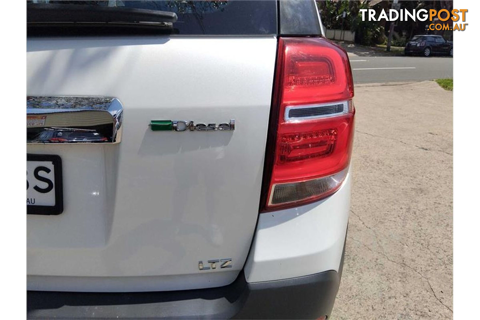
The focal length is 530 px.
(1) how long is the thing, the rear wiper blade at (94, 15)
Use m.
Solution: 0.347
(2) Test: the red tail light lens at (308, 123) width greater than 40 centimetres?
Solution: no
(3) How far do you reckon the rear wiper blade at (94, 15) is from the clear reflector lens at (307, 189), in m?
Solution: 0.658
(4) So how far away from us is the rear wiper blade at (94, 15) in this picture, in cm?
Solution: 123.6
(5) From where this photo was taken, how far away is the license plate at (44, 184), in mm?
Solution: 1263
